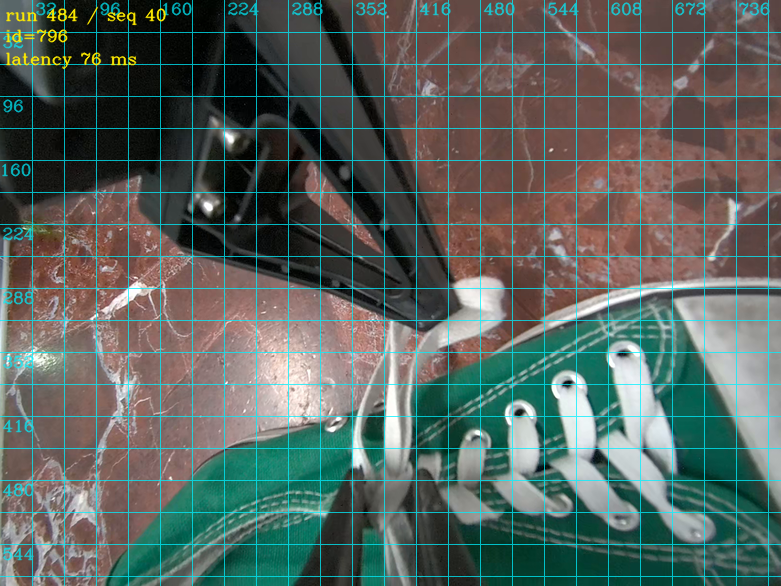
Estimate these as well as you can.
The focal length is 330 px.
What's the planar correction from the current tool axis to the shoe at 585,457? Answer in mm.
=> 60 millimetres right, 5 millimetres up
